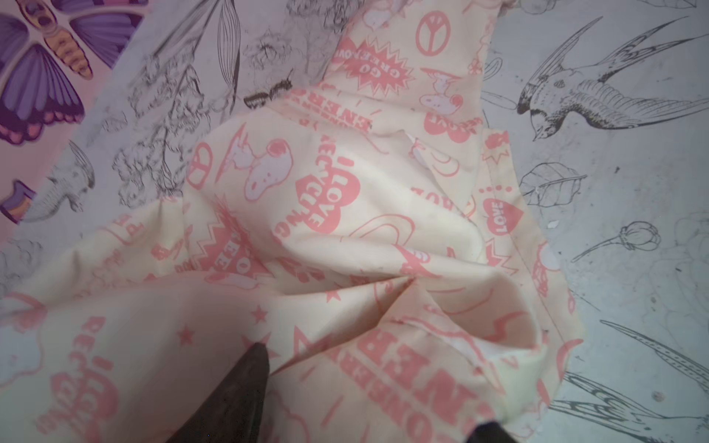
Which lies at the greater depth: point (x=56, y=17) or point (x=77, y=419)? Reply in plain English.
I think point (x=56, y=17).

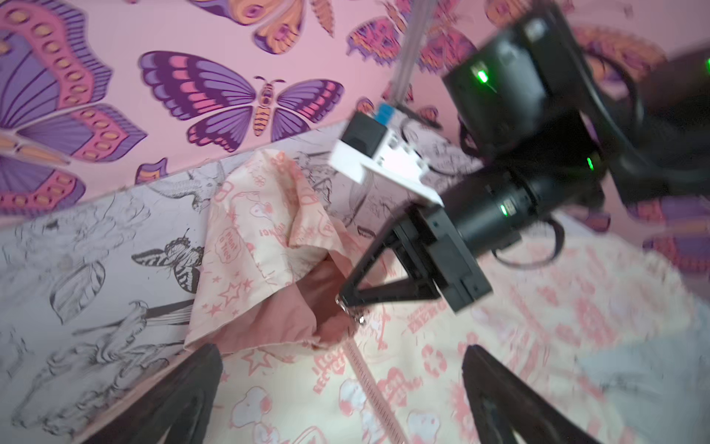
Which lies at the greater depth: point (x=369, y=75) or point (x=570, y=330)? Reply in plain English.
I think point (x=369, y=75).

